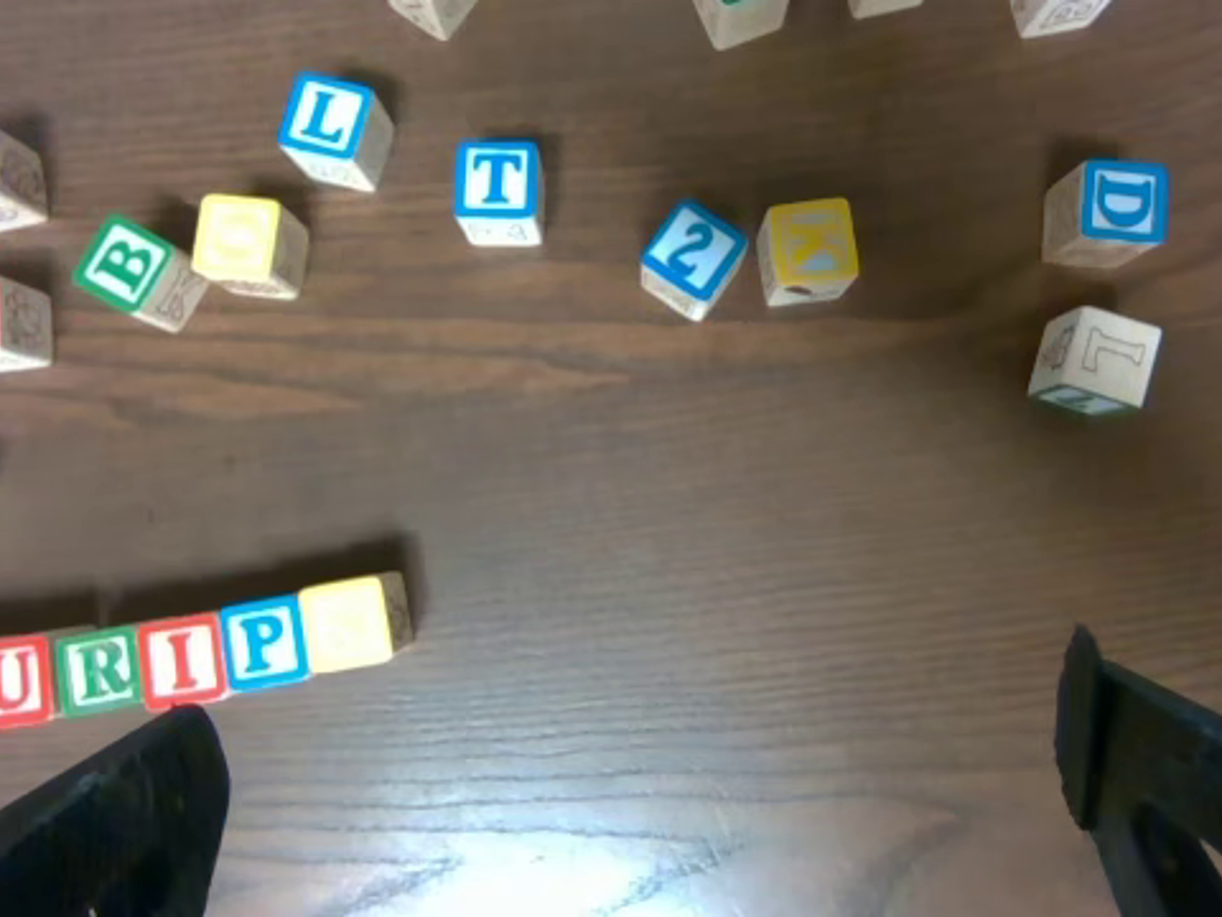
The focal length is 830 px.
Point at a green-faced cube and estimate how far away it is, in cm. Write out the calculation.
Location: (133, 271)
Opposite edges: (122, 310), (164, 240)
Size in the image = sqrt((164 - 122)^2 + (310 - 240)^2) = 82 px
Physical size: about 3.0 cm
Distance from the camera = focal length * physical size / size in the image = 830 * 3.0 / 82 = 30.4 cm
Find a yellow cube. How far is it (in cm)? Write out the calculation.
Location: (355, 610)
Opposite edges: (349, 579), (365, 667)
Size in the image = sqrt((365 - 349)^2 + (667 - 579)^2) = 89 px
Physical size: about 3.1 cm
Distance from the camera = focal length * physical size / size in the image = 830 * 3.1 / 89 = 28.9 cm
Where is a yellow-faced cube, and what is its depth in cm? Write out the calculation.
Location: (808, 233)
Opposite edges: (759, 258), (855, 246)
Size in the image = sqrt((855 - 759)^2 + (258 - 246)^2) = 97 px
Physical size: about 3.5 cm
Distance from the camera = focal length * physical size / size in the image = 830 * 3.5 / 97 = 29.9 cm
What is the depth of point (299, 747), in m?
0.319
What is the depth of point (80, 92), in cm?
34.4
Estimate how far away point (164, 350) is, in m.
0.334
